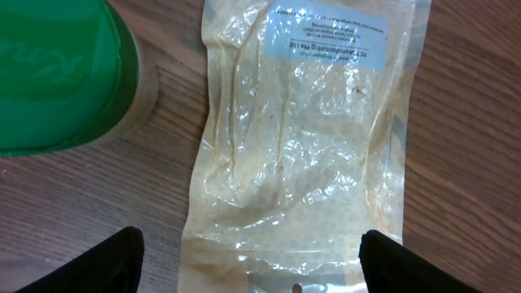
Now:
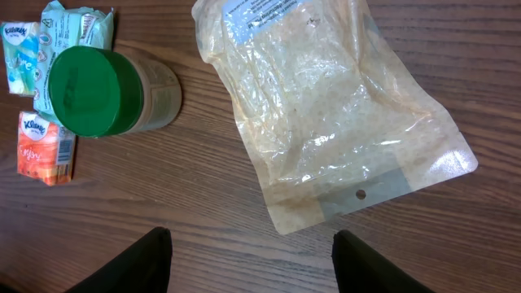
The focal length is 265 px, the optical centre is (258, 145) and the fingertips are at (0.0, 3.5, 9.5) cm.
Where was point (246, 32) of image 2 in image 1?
[283, 48]
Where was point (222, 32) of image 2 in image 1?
[253, 25]
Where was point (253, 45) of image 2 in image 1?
[279, 68]
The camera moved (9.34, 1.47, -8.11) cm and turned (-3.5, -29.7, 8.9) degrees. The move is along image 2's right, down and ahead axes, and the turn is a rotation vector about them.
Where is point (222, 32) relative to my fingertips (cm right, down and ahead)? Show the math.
Match in image 1: (253, 25)
Lens distortion: small
Without the rotation = (253, 25) rotated by (3.5, 29.7, -8.9) degrees = (380, -20)
Shift in x = 380 − 222 = 158 px
Pixels from centre = 380 − 258 = 122 px
Depth = (focal length × move right − pixels from centre × move ahead) ÷ shift = (265 × 9.34 − 122 × (-8.11)) ÷ 158 = (2475.1 − (-989.42)) ÷ 158 = 3464.52 ÷ 158 = 21.9 cm
Right of the camera = (x − centre x) × depth ÷ focal length = (222 − 258) × 21.9 ÷ 265 = -3.0 cm
Down from the camera = (y − centre y) × depth ÷ focal length = (32 − 145) × 21.9 ÷ 265 = -9.3 cm
Offset = (right, down, depth) − fingertips = (-3.0, -9.3, 21.9) − (0.0, 3.5, 9.5) = (-3.0, -12.8, 12.4) cm
Between the fingers? no
